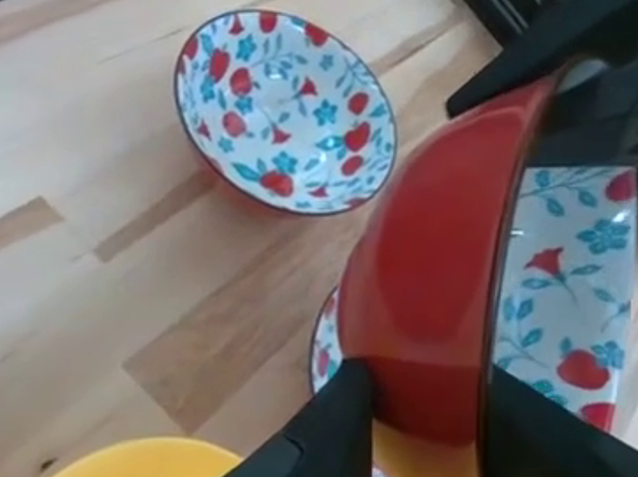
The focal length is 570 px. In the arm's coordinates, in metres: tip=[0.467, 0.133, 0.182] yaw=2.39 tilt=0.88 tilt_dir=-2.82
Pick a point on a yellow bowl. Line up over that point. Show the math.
Yellow bowl: at (145, 470)
Spot straight below the gripper: (203, 445)
Gap right in the image ≈ -0.017 m
Gap up in the image ≈ -0.009 m
Image right, in the arm's axes = (cos(yaw), sin(yaw)) = (cos(2.39), sin(2.39)) = (-0.731, 0.683)
Image up, in the arm's axes = (-sin(yaw), cos(yaw)) = (-0.683, -0.731)
Move = gap right * image right + gap up * image up = -0.017 * (-0.731, 0.683) + (-0.009) * (-0.683, -0.731) = (0.019, -0.005) m
Target = tip + move = (0.467, 0.133) + (0.019, -0.005) = (0.486, 0.128) m
Length of the move = sqrt(0.019^2 + (-0.005)^2) = 0.01965 m
Lined up before the move (within 0.02 m)? 0.01965 < 0.02, so yes
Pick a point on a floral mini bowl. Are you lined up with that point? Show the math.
Floral mini bowl: at (286, 117)
Spot straight below the gripper: (203, 445)
Gap right in the image ≈ 0.037 m
Gap up in the image ≈ 0.193 m
Image right, in the arm's axes = (cos(yaw), sin(yaw)) = (cos(2.39), sin(2.39)) = (-0.731, 0.683)
Image up, in the arm's axes = (-sin(yaw), cos(yaw)) = (-0.683, -0.731)
Move = gap right * image right + gap up * image up = 0.037 * (-0.731, 0.683) + 0.193 * (-0.683, -0.731) = (-0.159, -0.116) m
Target = tip + move = (0.467, 0.133) + (-0.159, -0.116) = (0.308, 0.017) m
Length of the move = sqrt((-0.159)^2 + (-0.116)^2) = 0.197 m
Lined up (within 0.02 m)? 0.197 >= 0.02, so no
